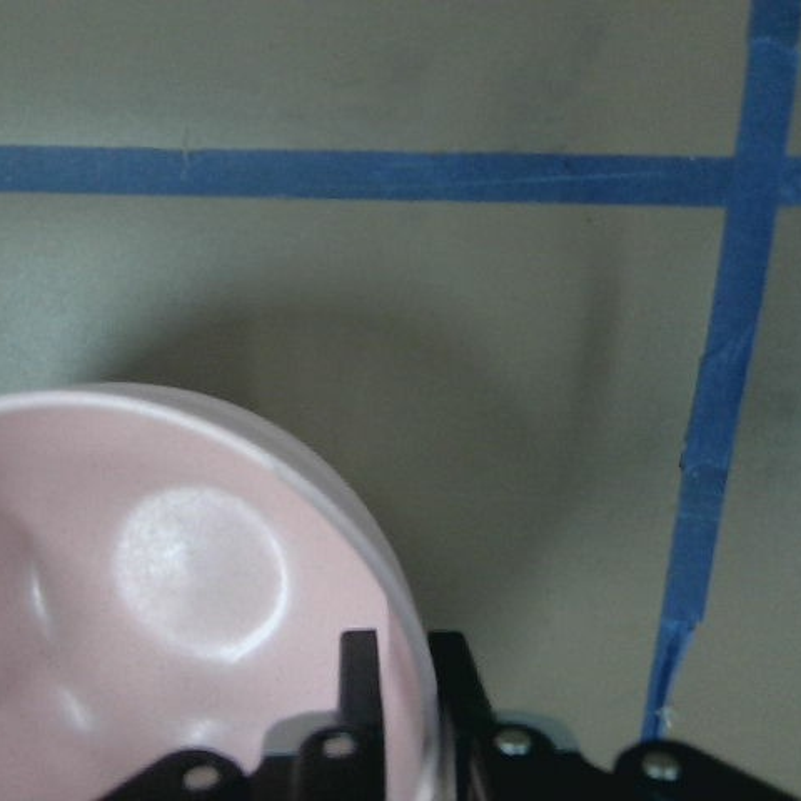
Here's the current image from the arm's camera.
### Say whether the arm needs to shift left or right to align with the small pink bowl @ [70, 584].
Left

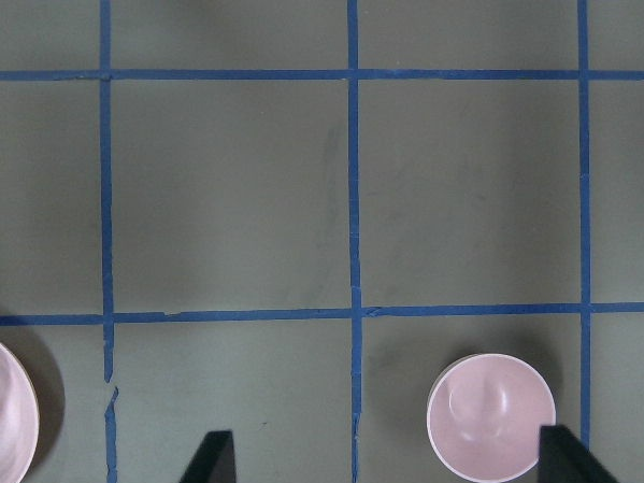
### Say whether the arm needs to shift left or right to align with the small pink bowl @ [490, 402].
Right

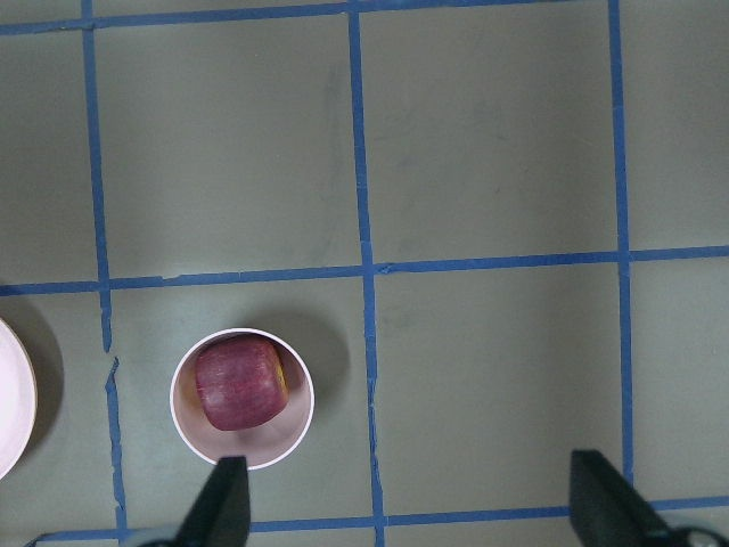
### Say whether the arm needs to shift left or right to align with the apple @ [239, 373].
Left

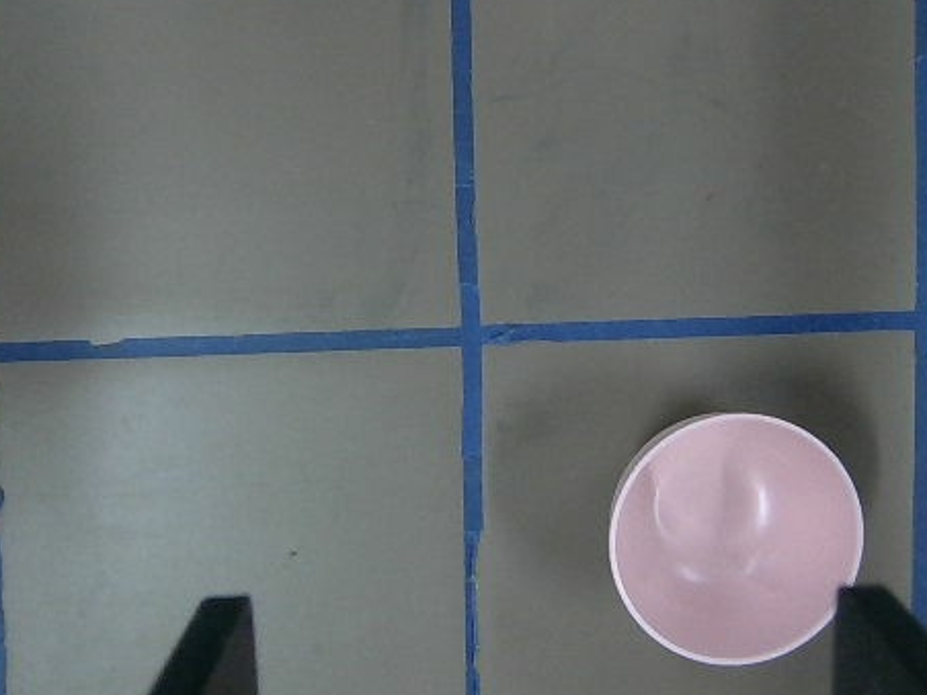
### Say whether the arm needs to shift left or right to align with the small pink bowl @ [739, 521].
Right

